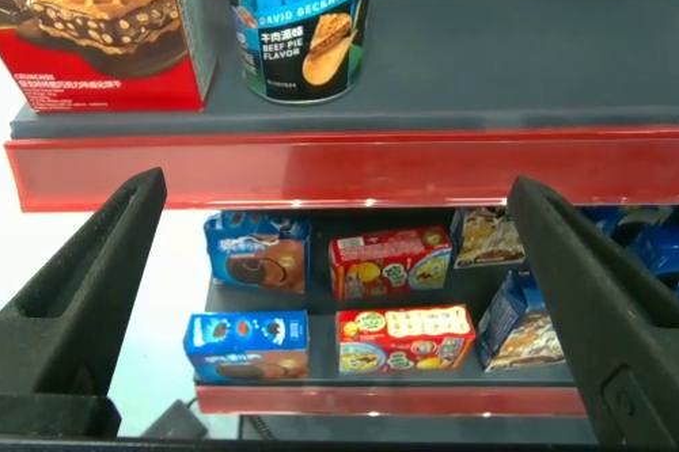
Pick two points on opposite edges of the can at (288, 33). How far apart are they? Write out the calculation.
True span ≈ 5.9 cm
Edge pixels: (236, 33), (361, 33)
Span in pixels = 361 - 236 = 125 px
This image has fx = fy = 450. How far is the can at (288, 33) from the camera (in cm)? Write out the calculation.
Depth = focal length × true span / span in pixels = 450 × 5.9 / 125 = 21.2 cm
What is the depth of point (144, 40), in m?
0.198
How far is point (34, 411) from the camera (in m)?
0.065
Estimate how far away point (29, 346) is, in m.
0.074
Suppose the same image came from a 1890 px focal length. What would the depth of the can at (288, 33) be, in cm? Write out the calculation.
Depth = focal length × true span / span in pixels = 1890 × 5.9 / 125 = 89.2 cm
